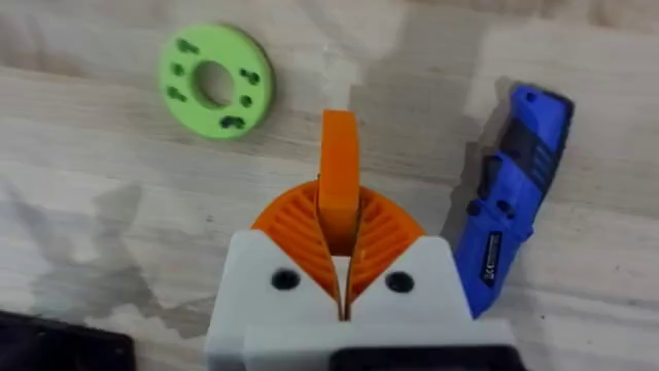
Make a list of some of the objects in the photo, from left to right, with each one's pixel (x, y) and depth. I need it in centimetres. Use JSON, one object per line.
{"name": "green plastic ring", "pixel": [249, 67], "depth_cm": 29.1}
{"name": "blue utility knife", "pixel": [515, 181], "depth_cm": 28.9}

